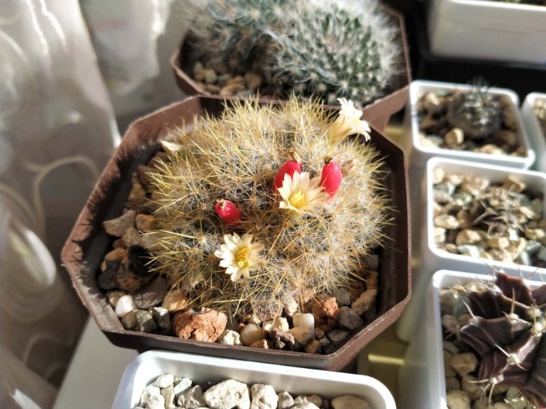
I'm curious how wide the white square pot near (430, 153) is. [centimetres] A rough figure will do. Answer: Around 6 cm across.
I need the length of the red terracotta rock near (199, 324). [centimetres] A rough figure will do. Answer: That's around 2 cm.
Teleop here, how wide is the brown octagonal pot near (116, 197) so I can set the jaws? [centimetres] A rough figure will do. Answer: Close to 14 cm.
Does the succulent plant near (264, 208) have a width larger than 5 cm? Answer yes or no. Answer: Yes
